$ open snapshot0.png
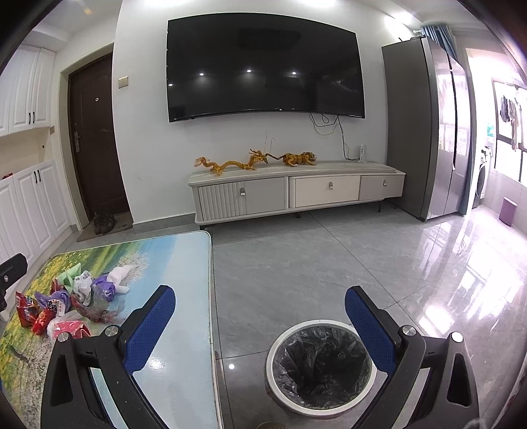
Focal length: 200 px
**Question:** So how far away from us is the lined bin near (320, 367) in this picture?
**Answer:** around 0.40 m

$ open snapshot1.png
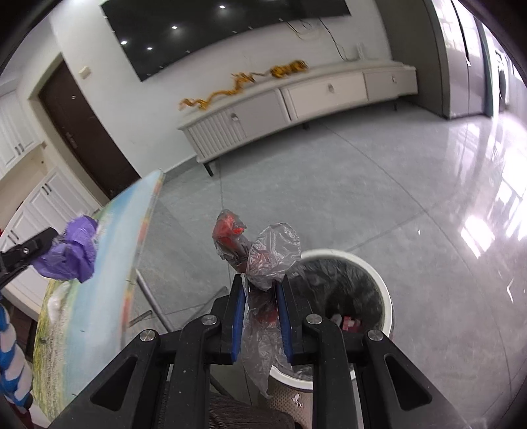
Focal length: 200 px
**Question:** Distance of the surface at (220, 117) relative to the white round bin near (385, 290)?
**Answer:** around 1.15 m

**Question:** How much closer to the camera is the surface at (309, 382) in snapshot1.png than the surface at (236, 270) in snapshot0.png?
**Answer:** 0.83 m

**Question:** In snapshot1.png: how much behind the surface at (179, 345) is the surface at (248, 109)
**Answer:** around 0.96 m

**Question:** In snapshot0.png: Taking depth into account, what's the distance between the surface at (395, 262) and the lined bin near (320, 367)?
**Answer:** around 0.91 m

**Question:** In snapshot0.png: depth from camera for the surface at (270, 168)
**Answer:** around 1.36 m

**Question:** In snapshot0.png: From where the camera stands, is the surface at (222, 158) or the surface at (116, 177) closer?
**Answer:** the surface at (222, 158)

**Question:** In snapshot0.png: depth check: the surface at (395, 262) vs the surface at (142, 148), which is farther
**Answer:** the surface at (142, 148)

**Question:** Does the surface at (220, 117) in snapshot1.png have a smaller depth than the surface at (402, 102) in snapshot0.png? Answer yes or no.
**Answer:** yes

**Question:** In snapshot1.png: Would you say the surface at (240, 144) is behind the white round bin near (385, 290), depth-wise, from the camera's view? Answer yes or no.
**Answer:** yes

